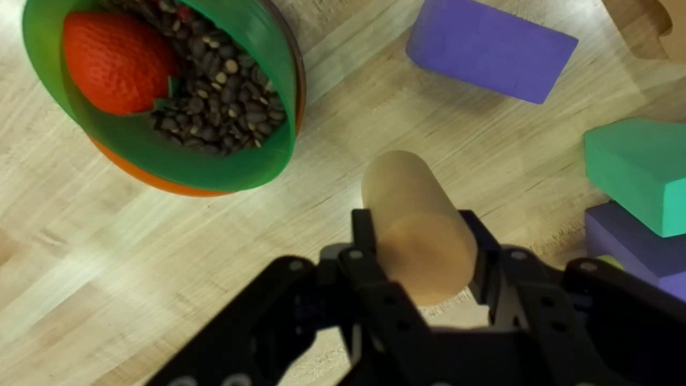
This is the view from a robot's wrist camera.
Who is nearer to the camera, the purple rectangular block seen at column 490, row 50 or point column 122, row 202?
In the depth comparison of the purple rectangular block seen at column 490, row 50 and point column 122, row 202, the closer one is the purple rectangular block seen at column 490, row 50.
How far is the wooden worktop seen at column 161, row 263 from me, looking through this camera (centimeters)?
The depth of the wooden worktop seen at column 161, row 263 is 32.1 centimeters.
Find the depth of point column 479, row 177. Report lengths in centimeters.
The picture puts point column 479, row 177 at a depth of 28.1 centimeters.
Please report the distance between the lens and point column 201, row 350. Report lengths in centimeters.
The range from the camera to point column 201, row 350 is 8.4 centimeters.
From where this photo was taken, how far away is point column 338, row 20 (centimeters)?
From where the picture was taken, point column 338, row 20 is about 23.3 centimeters away.
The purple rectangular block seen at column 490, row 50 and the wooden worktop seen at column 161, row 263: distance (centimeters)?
The Euclidean distance from the purple rectangular block seen at column 490, row 50 to the wooden worktop seen at column 161, row 263 measures 28.6 centimeters.
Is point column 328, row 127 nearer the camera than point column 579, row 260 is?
no
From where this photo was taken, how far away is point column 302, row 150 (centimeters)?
The range from the camera to point column 302, row 150 is 27.3 centimeters.
